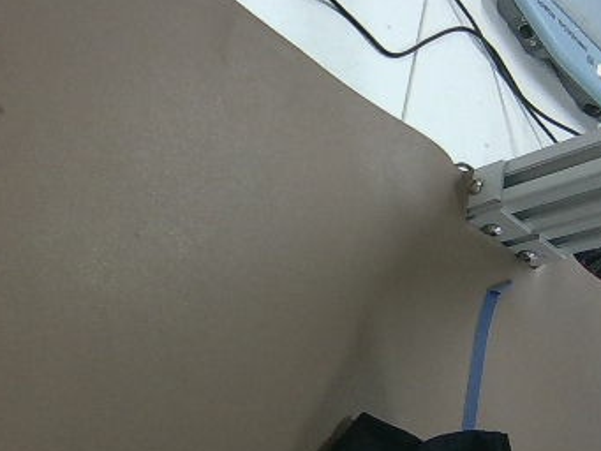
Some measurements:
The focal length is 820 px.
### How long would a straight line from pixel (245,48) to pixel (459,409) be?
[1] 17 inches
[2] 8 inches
[2]

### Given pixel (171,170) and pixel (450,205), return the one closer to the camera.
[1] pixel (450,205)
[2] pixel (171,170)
[2]

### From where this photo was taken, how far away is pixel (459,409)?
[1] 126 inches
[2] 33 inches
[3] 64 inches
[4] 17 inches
[4]

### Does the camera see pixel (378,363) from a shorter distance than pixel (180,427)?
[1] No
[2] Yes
[1]

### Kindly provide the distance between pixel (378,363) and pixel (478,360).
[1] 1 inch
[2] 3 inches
[2]

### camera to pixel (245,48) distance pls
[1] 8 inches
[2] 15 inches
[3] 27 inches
[2]

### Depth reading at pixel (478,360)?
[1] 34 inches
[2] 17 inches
[2]

